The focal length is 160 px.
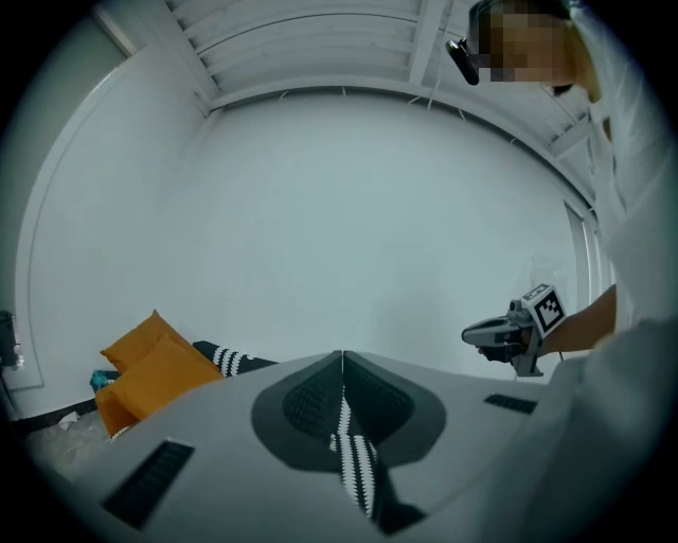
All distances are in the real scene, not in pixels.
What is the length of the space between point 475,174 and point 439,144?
1.114ft

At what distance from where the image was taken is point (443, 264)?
77.2 centimetres

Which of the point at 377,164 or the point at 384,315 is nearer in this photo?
the point at 384,315

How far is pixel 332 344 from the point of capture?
74.4cm

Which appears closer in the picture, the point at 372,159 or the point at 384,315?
the point at 384,315

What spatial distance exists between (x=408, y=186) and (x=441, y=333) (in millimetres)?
847

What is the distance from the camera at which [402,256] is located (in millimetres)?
788

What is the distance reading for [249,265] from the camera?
0.816 m

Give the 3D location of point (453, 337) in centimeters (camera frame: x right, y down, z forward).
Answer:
(60.1, 34.5, 71.7)

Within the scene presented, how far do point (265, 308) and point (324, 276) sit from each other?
1.165 ft

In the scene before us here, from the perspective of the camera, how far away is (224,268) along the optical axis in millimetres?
821

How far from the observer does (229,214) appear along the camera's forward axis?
34.15 inches

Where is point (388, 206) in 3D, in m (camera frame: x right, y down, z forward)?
(0.260, -0.370, 0.827)

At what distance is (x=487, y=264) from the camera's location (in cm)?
75.9

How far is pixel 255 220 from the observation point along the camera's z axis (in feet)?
2.798

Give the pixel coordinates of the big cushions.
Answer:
(154, 366)

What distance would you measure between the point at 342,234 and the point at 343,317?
41.9 cm
